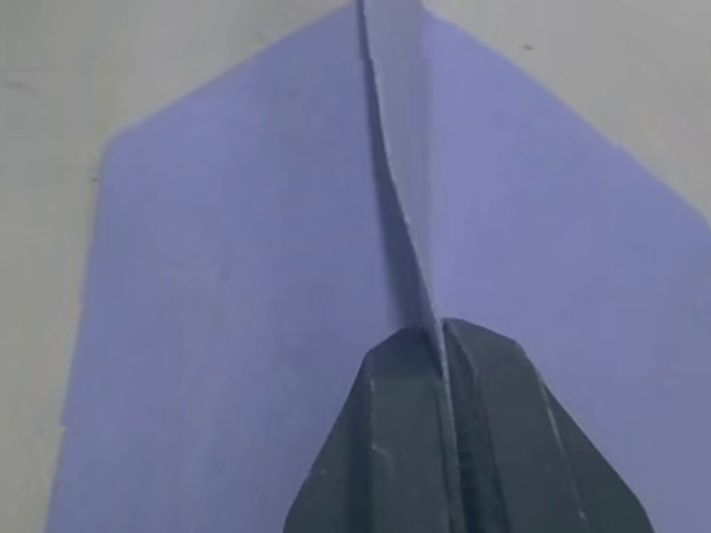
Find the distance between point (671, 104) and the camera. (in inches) About 5.5in.
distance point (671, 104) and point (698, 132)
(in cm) Close to 0.8cm.
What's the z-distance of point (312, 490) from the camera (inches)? Somewhere near 2.7in.
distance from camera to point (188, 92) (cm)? It's roughly 12.2cm from the lens.
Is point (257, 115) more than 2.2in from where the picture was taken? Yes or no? yes
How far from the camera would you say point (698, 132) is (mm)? Approximately 139mm.
